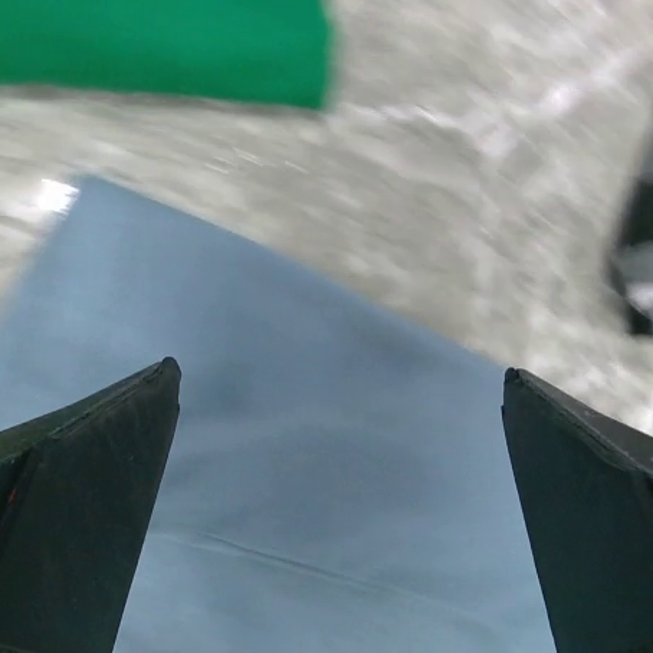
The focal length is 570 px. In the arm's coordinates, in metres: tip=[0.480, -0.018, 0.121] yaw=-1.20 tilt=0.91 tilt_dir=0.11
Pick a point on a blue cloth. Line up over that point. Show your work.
Blue cloth: pixel (337, 515)
Where the gripper would land: (275, 347)
Gap right in the picture ≈ 0.030 m
Gap up in the picture ≈ -0.079 m
Picture right, in the arm's axes = (cos(yaw), sin(yaw)) = (cos(-1.20), sin(-1.20)) = (0.362, -0.932)
Picture up, in the arm's axes = (-sin(yaw), cos(yaw)) = (0.932, 0.362)
Move = gap right × picture right + gap up × picture up = 0.030 × (0.362, -0.932) + (-0.079) × (0.932, 0.362) = (-0.063, -0.057) m
New position = tip + move = (0.480, -0.018) + (-0.063, -0.057) = (0.417, -0.075) m
Length of the move = √((-0.063)² + (-0.057)²) = 0.085 m
Already lined up (within 0.02 m)? 0.085 ≥ 0.02, so no
